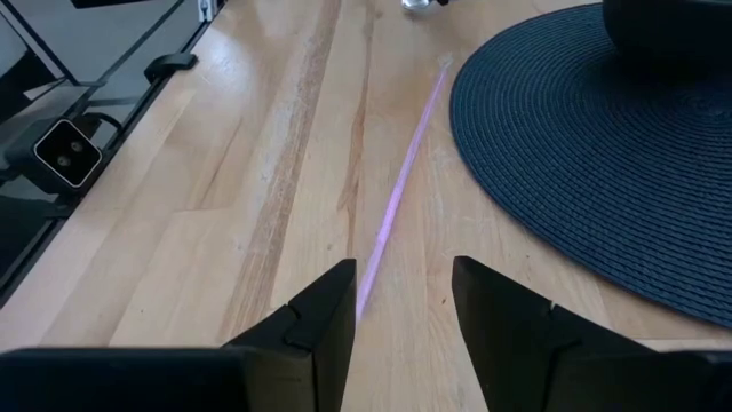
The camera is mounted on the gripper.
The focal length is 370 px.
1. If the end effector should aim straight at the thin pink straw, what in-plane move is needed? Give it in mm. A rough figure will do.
left 10 mm; down 67 mm
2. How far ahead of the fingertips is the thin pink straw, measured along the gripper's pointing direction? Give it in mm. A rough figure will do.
97 mm
